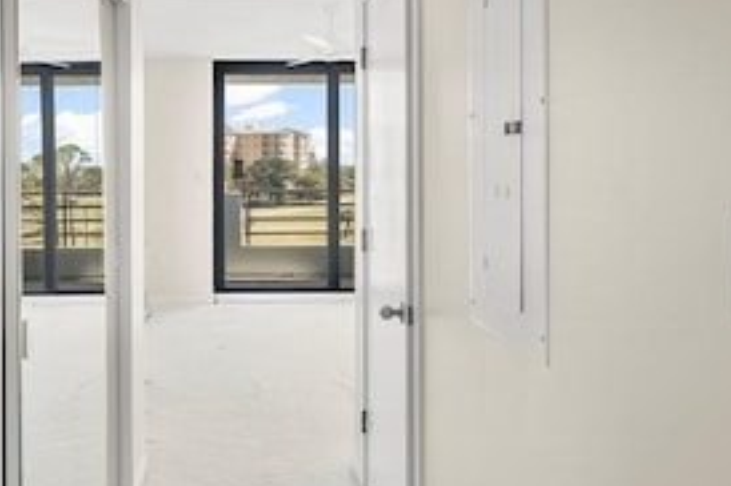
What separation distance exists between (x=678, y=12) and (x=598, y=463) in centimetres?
72

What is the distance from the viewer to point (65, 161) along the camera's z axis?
2699 millimetres

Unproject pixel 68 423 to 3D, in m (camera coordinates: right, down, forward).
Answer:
(-0.76, 0.46, 2.45)

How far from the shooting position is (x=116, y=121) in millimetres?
3625

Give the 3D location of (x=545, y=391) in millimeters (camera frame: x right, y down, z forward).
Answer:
(329, 275, 1906)

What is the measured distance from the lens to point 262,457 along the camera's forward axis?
470 centimetres

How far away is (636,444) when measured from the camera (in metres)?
1.49

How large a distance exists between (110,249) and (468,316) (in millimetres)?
1520

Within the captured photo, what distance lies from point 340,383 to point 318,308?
10.2ft

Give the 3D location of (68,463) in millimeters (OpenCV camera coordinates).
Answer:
(-756, 558, 2454)

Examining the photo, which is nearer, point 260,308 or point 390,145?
point 390,145

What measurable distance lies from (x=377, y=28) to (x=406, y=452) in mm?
1672

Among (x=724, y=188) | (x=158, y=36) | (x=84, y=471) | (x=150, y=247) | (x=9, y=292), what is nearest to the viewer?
(x=724, y=188)

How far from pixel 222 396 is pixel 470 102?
3.86 metres

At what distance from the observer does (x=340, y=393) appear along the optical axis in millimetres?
6064

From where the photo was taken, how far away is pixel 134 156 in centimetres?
390

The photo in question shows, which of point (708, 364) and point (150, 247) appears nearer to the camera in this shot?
point (708, 364)

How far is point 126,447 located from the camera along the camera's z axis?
369cm

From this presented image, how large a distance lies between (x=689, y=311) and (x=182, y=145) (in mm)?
8570

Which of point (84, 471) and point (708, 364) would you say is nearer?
point (708, 364)

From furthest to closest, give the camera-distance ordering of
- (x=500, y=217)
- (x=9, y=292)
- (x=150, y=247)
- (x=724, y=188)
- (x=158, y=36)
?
(x=150, y=247)
(x=158, y=36)
(x=500, y=217)
(x=9, y=292)
(x=724, y=188)

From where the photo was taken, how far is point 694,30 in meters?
1.29

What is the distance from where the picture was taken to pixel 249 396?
5.95 meters
